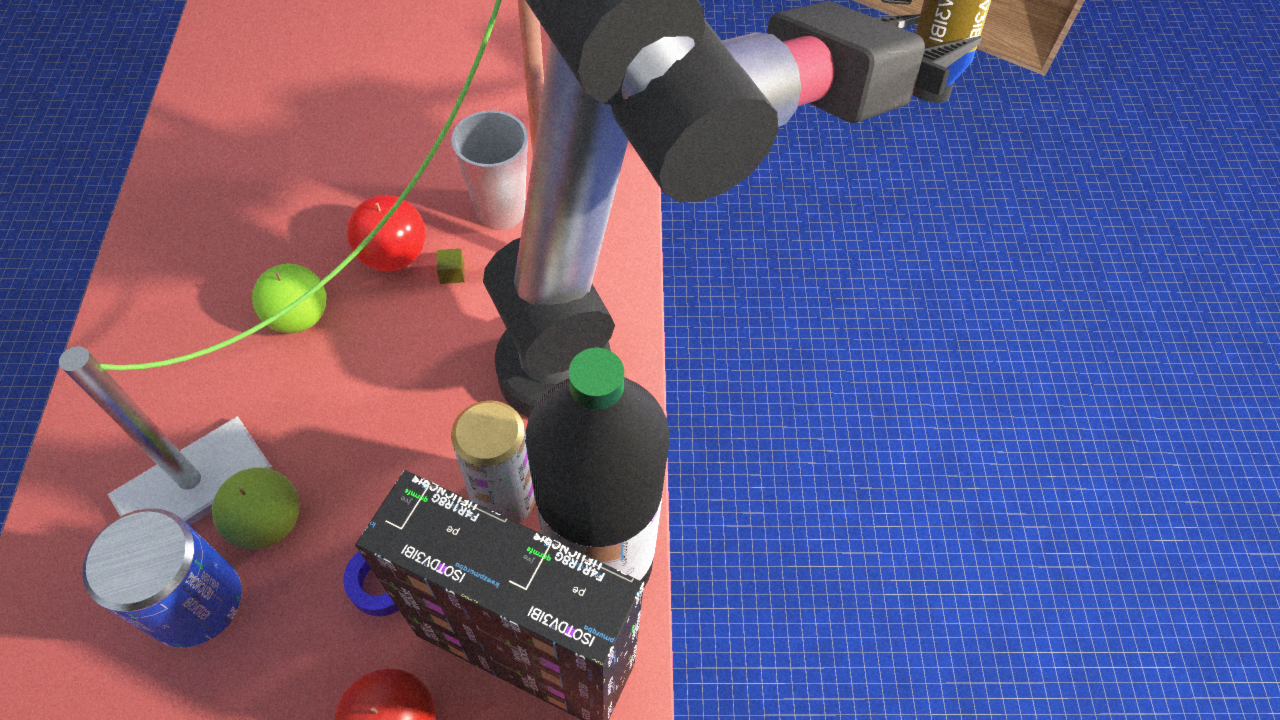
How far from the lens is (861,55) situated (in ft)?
1.954

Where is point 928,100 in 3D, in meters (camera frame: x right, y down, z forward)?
(0.225, -0.203, 0.738)

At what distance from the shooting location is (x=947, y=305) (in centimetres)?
180.2

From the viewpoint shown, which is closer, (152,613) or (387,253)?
(152,613)

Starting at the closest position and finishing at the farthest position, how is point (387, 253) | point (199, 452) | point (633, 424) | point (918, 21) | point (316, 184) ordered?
point (633, 424) → point (918, 21) → point (199, 452) → point (387, 253) → point (316, 184)

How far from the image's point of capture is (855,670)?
1452 millimetres

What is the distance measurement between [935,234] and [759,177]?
0.371 metres

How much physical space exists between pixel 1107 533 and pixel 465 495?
1223 millimetres

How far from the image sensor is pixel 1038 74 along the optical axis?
2.129 m

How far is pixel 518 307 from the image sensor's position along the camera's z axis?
72.9 centimetres

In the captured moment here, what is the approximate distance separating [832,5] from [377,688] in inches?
22.52

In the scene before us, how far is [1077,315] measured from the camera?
1.800 metres

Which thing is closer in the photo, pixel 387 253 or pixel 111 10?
pixel 387 253

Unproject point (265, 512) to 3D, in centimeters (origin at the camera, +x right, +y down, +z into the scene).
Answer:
(-29.0, 11.8, 73.2)

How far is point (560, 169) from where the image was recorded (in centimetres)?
60.9

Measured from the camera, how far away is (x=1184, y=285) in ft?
6.049

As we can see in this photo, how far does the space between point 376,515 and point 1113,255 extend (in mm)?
1734
